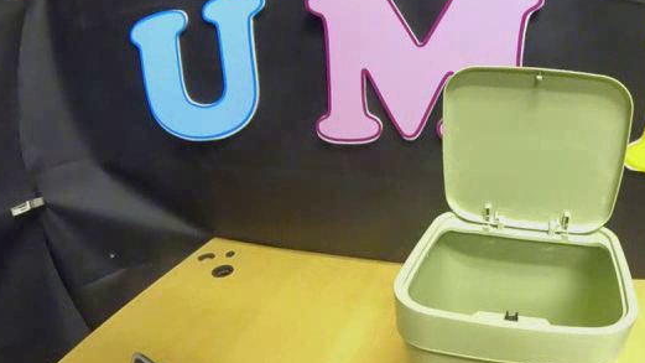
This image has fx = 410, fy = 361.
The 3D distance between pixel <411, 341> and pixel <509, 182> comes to 21.4 centimetres.
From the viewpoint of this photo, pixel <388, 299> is 68.0 centimetres away.
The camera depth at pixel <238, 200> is 85.8 centimetres.
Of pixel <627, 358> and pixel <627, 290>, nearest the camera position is pixel <627, 290>.
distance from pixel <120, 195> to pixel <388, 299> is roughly 73.1 centimetres
